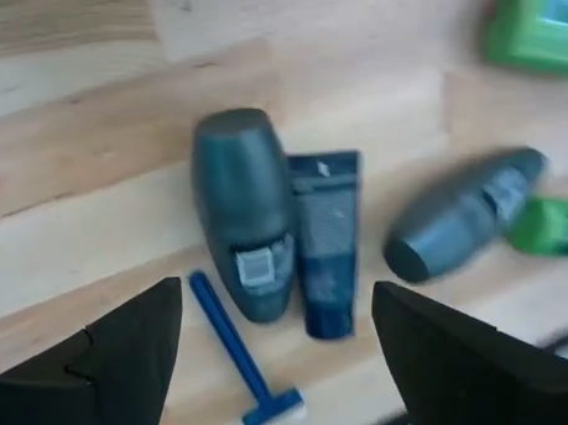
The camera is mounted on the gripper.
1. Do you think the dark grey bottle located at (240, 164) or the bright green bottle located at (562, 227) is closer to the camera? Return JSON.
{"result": "dark grey bottle"}
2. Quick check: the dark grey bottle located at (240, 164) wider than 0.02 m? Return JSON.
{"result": true}
